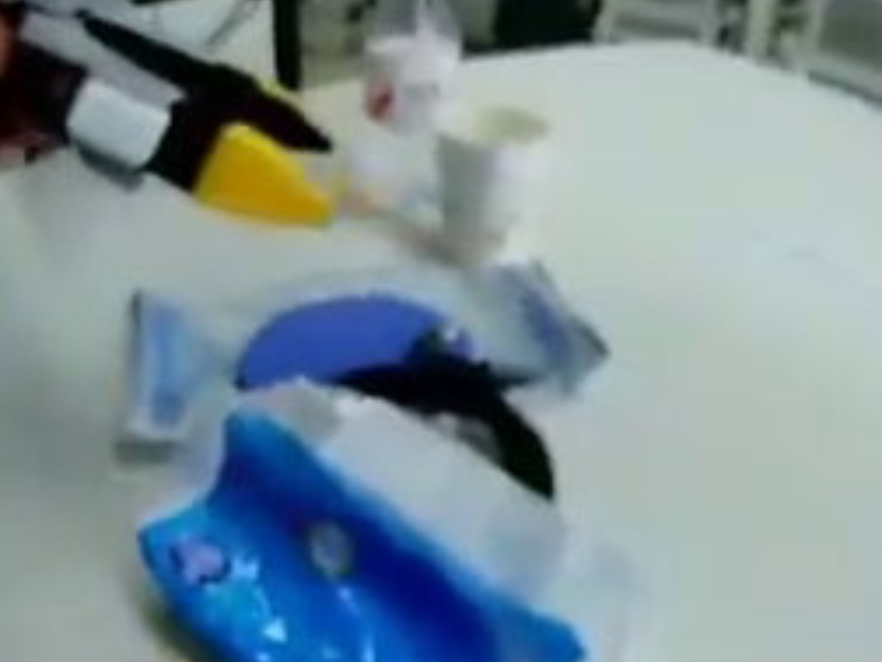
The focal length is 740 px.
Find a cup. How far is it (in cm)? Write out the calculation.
Position in the image: (509, 176)
Opposite edges: (439, 185), (540, 185)
Span in pixels = 540 - 439 = 101 px
Actual span ~ 5.6 cm
Depth = focal length * actual span / span in pixels = 740 * 5.6 / 101 = 41.0 cm
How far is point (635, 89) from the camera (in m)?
0.817
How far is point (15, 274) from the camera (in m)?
0.398
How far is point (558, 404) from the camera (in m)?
0.337
